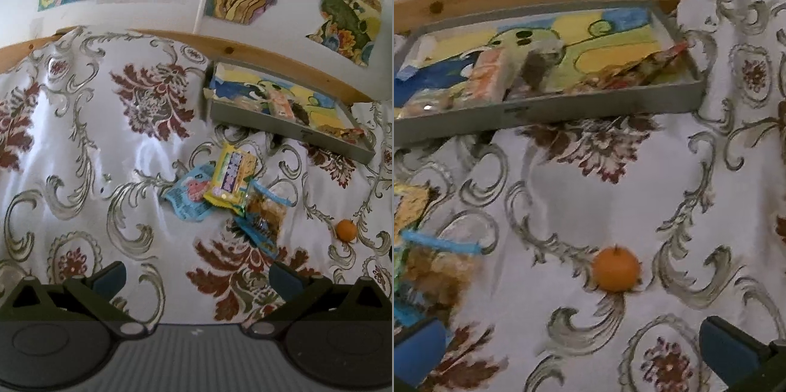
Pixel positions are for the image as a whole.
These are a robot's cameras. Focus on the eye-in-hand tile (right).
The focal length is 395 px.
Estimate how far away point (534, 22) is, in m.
0.520
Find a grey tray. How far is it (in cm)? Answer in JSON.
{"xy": [536, 110], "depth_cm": 36.6}
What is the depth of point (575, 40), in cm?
49.4
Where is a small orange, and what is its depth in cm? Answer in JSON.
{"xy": [616, 268], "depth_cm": 29.6}
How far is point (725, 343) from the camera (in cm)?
10.5
